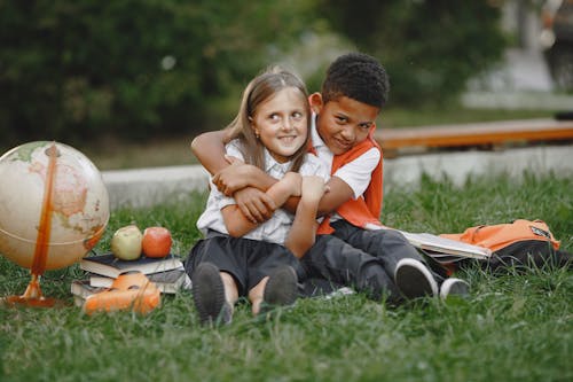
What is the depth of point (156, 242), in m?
3.461
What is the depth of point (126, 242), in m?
3.418
